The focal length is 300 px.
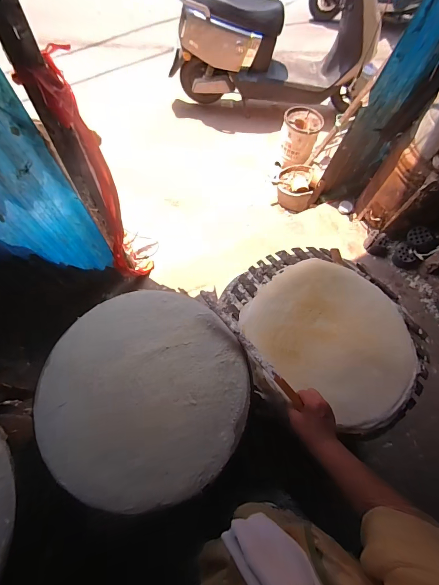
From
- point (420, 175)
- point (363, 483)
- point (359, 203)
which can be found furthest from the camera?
point (359, 203)

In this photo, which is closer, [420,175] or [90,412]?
[90,412]

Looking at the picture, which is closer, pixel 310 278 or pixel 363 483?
pixel 363 483

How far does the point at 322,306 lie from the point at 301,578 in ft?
1.779

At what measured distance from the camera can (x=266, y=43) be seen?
6.973 feet

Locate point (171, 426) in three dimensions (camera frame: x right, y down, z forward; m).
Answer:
(-0.083, 0.230, 0.519)

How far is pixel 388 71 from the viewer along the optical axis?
1.162 m

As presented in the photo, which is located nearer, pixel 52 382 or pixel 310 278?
pixel 52 382

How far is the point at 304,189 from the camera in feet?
6.167

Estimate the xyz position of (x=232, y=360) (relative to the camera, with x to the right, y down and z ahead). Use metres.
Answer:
(0.025, 0.130, 0.579)

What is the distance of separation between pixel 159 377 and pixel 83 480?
18.9 cm

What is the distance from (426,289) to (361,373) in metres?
1.211

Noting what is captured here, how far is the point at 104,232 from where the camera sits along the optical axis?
3.868 ft

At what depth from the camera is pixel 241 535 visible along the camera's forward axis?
13.69 inches

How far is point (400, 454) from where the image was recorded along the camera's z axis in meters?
1.262

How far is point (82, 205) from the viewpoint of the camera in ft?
3.295

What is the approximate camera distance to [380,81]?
120.6cm

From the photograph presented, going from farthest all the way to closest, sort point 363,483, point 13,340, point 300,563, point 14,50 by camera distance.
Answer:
point 13,340
point 14,50
point 363,483
point 300,563

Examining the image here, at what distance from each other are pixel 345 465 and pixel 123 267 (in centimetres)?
110.4

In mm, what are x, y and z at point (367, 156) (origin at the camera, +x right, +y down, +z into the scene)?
(803, -742, 1644)

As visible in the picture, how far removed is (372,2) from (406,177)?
1315 millimetres

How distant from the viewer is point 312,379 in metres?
0.652

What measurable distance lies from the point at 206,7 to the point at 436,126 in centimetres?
169.8
